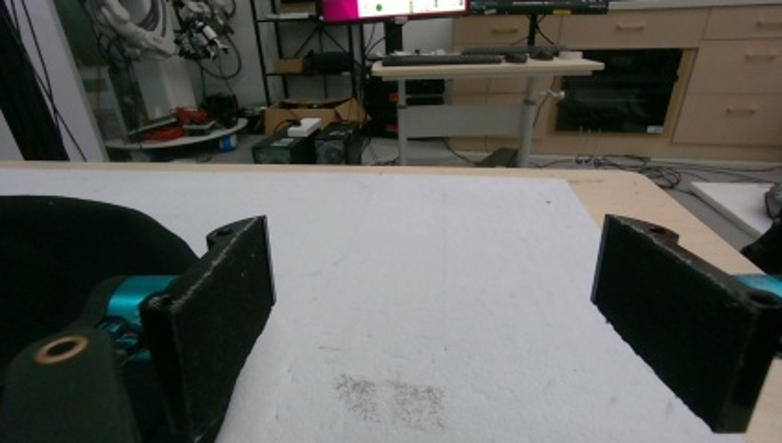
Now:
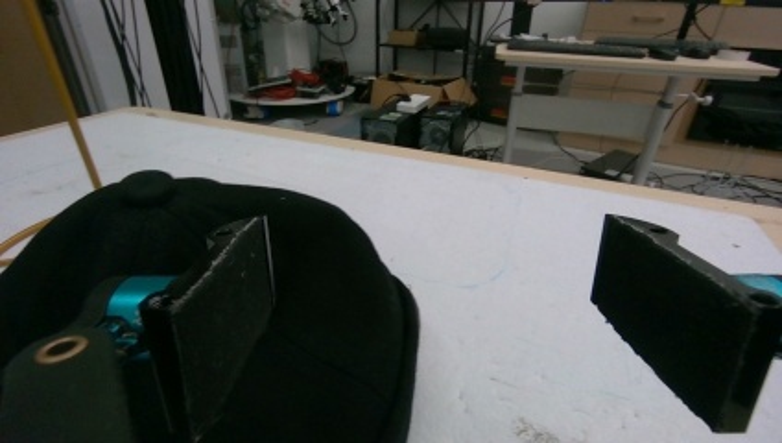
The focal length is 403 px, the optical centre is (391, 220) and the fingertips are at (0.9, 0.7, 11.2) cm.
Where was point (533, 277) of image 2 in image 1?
[374, 256]
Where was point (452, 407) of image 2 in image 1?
[279, 379]
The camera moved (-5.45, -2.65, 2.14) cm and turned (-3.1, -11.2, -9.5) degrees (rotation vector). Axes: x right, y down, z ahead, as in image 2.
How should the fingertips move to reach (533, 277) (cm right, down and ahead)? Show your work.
In image 1: (374, 256)
Lens distortion: small
Corrected for the turn = (374, 256) rotated by (3.1, 11.2, 9.5) degrees = (449, 238)
Parallax in x = 449 - 533 = -84 px
Pixels from centre = 449 - 391 = 58 px
Depth = (focal length × move right - pixels from centre × move ahead) / parallax = (403 × (-5.45) - 58 × 2.14) / (-84) = (-2196.35 - 124.12) / (-84) = -2320.47 / (-84) = 27.6 cm
Right of the camera = (x - centre x) × depth / focal length = (533 - 391) × 27.6 / 403 = 9.7 cm
Down from the camera = (y - centre y) × depth / focal length = (277 - 220) × 27.6 / 403 = 3.9 cm
Offset = (right, down, depth) - fingertips = (9.7, 3.9, 27.6) - (0.9, 0.7, 11.2) = (8.8, 3.2, 16.4) cm
Would closing now pinch that exact spot? no
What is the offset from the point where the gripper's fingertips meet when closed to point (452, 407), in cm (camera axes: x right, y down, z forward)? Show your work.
In image 1: (279, 379)
Lens distortion: small
Corrected for the turn = (279, 379) rotated by (3.1, 11.2, 9.5) degrees = (340, 336)
Parallax in x = 340 - 452 = -112 px
Pixels from centre = 340 - 391 = -51 px
Depth = (focal length × move right - pixels from centre × move ahead) / parallax = (403 × (-5.45) - (-51) × 2.14) / (-112) = (-2196.35 - (-109.14)) / (-112) = -2087.21 / (-112) = 18.6 cm
Right of the camera = (x - centre x) × depth / focal length = (452 - 391) × 18.6 / 403 = 2.8 cm
Down from the camera = (y - centre y) × depth / focal length = (407 - 220) × 18.6 / 403 = 8.6 cm
Offset = (right, down, depth) - fingertips = (2.8, 8.6, 18.6) - (0.9, 0.7, 11.2) = (1.9, 7.9, 7.4) cm
Would closing now pinch that exact spot? no
